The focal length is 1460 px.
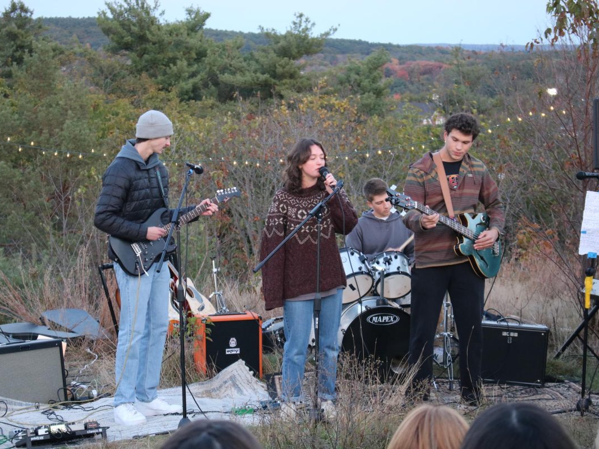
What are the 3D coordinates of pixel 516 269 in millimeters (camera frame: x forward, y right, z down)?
(20198, 2984, 615)

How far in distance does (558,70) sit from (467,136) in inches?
237

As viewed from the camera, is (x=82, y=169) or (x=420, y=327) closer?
(x=420, y=327)

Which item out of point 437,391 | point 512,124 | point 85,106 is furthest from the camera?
point 85,106

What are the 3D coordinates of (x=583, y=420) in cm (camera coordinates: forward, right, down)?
(1014, 196, 135)

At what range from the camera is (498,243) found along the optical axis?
10.9 m

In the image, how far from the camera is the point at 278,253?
1021 centimetres

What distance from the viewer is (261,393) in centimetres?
1214

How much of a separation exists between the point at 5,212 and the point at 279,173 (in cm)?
612

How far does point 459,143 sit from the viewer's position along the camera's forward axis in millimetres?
10471

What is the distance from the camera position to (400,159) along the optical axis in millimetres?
28190

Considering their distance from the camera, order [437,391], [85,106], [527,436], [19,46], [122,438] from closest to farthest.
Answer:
[527,436] → [122,438] → [437,391] → [85,106] → [19,46]

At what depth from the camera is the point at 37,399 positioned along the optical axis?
1179 centimetres

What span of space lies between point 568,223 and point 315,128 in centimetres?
1127

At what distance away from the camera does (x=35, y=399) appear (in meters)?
11.8

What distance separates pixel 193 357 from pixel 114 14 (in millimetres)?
40488

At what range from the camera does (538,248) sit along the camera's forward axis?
1696cm

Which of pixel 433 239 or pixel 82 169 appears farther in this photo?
pixel 82 169

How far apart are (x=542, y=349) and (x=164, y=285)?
140 inches

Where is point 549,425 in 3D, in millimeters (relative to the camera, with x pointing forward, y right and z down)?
(3253, 554, 446)

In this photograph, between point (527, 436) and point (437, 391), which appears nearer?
point (527, 436)

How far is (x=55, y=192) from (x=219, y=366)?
12423 mm

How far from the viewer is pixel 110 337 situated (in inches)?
596
